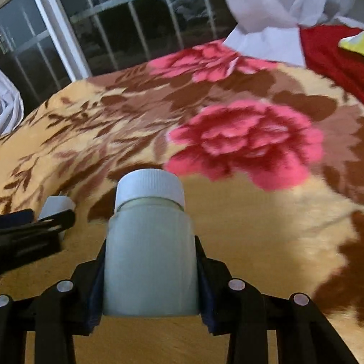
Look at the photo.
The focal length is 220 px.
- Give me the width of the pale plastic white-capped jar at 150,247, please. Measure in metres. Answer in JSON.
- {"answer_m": 0.041}
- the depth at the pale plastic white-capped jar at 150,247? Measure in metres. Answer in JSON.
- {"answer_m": 0.089}
